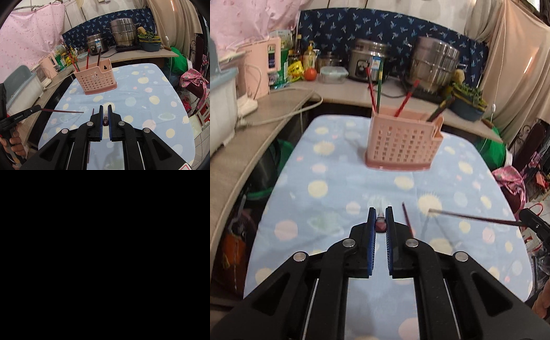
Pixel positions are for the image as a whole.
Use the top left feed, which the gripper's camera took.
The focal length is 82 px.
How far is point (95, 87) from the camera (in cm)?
41.8
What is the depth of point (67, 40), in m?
1.106
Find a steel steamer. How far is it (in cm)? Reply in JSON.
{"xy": [123, 32], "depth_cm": 64.7}
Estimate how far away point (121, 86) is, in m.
0.416
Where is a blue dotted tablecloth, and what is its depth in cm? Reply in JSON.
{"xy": [144, 99], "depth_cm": 30.7}
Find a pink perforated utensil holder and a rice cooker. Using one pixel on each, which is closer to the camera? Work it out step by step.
Pink perforated utensil holder: pixel (94, 81), depth ≈ 39.7 cm
Rice cooker: pixel (97, 43), depth ≈ 84.1 cm
Compare the depths: 39.7 < 84.1
Closer: pink perforated utensil holder
